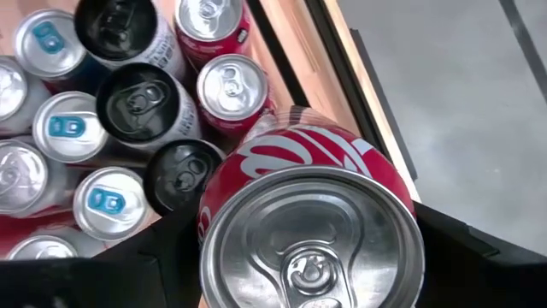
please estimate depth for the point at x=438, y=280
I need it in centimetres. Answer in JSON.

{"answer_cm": 7.2}

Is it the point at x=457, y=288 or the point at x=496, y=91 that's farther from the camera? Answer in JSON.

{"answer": "point at x=496, y=91"}

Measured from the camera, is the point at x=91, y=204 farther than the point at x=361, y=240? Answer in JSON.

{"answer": true}

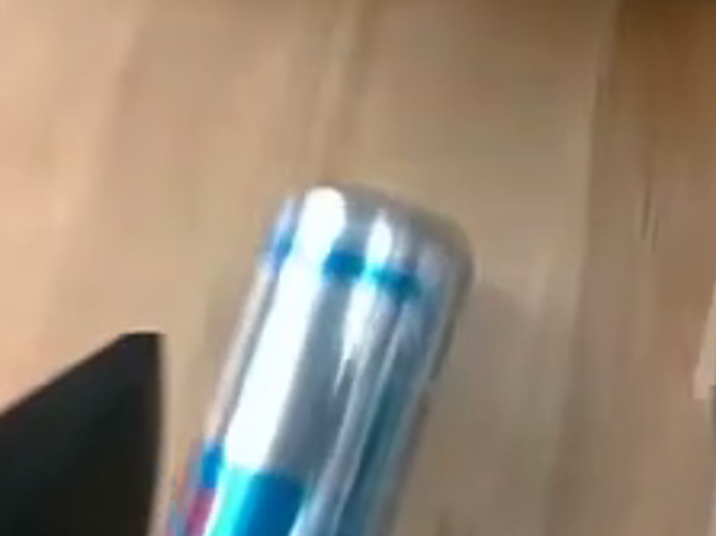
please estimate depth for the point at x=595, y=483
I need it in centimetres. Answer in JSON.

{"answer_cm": 28.2}

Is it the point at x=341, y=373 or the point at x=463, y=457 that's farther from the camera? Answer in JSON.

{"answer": "point at x=463, y=457"}

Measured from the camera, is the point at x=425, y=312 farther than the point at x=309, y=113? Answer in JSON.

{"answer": false}

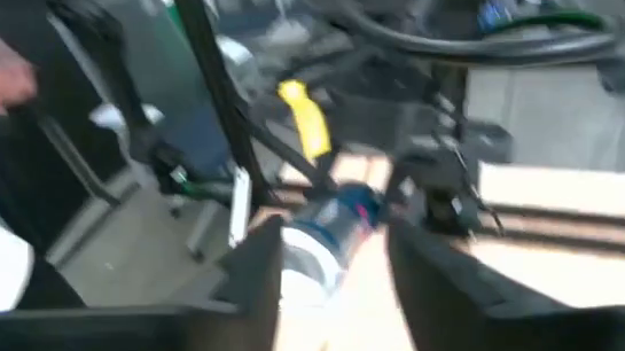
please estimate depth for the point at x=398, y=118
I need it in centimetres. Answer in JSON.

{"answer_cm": 24.0}

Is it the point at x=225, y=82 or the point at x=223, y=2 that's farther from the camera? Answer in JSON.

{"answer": "point at x=223, y=2"}

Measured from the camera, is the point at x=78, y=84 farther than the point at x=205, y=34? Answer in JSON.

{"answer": true}

